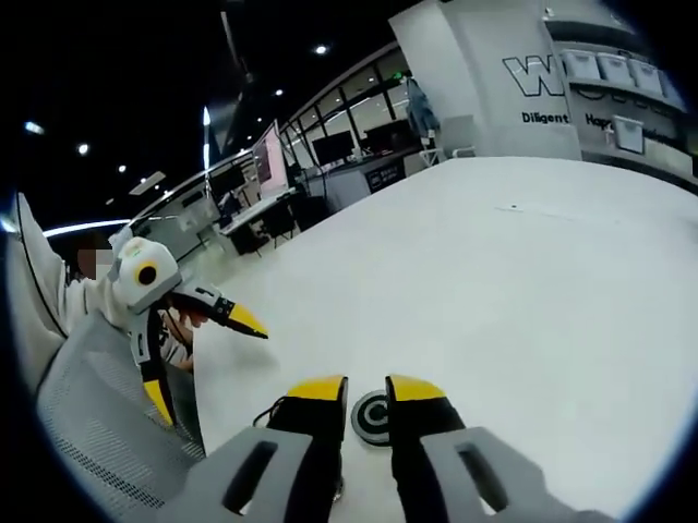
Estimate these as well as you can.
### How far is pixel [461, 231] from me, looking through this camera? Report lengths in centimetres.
about 34.8 cm

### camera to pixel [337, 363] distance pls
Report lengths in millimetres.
about 211 mm

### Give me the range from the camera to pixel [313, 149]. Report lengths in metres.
about 2.444 m

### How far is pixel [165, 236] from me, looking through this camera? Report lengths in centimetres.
about 375.4 cm

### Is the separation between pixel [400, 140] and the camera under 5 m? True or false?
true

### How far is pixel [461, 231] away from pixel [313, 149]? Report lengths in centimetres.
about 258.7 cm

